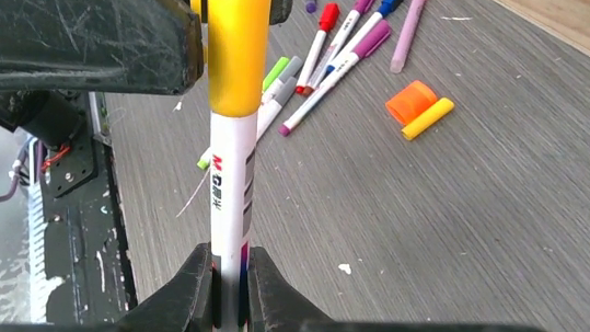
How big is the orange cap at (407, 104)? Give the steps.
Physical size ~ 3.5 cm
Endpoints: (393, 116), (428, 88)
Apparent size = sqrt((428 - 393)**2 + (116 - 88)**2) = 45 px
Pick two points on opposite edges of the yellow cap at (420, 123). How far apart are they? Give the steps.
Physical size ~ 4.3 cm
Endpoints: (404, 136), (450, 101)
Apparent size = sqrt((450 - 404)**2 + (136 - 101)**2) = 58 px
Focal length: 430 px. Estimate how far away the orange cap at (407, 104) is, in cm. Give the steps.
Depth = focal length * physical size / apparent size = 430 * 3.5 / 45 = 33.4 cm
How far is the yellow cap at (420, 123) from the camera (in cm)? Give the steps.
Depth = focal length * physical size / apparent size = 430 * 4.3 / 58 = 31.9 cm
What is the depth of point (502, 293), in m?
0.273
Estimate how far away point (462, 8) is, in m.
0.372
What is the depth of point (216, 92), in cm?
8.2
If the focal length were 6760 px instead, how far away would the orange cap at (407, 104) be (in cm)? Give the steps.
Depth = focal length * physical size / apparent size = 6760 * 3.5 / 45 = 525.8 cm
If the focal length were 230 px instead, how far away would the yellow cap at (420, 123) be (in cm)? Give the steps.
Depth = focal length * physical size / apparent size = 230 * 4.3 / 58 = 17.1 cm
